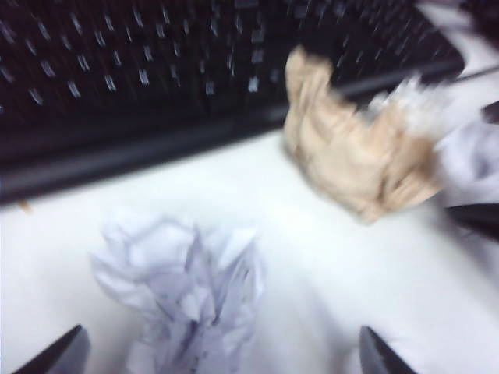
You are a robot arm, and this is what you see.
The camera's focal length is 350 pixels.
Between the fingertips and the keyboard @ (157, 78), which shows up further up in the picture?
the keyboard @ (157, 78)

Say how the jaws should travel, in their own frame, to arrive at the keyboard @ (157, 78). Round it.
5 centimetres left, 3 centimetres up, 16 centimetres forward

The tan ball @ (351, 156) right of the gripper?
yep

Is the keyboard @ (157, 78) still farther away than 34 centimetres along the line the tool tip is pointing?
nope

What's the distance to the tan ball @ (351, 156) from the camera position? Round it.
19 centimetres

